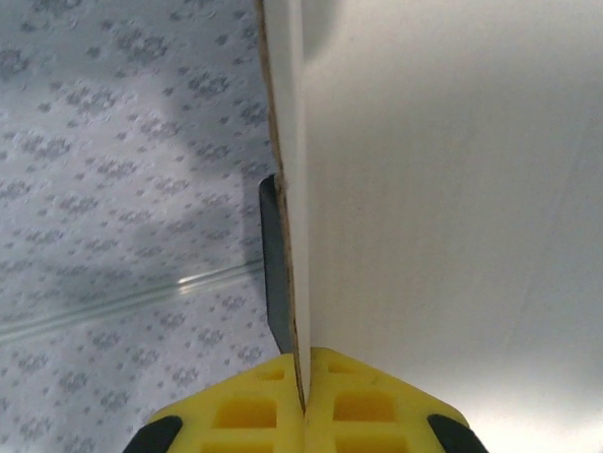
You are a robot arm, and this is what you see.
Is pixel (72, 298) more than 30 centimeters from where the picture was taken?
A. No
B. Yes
B
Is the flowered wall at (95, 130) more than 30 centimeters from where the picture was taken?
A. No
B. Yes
B
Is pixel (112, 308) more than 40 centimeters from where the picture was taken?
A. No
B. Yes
B
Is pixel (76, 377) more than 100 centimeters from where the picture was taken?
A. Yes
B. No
B
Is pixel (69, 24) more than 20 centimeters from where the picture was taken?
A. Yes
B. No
A
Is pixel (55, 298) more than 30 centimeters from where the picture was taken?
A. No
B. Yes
B
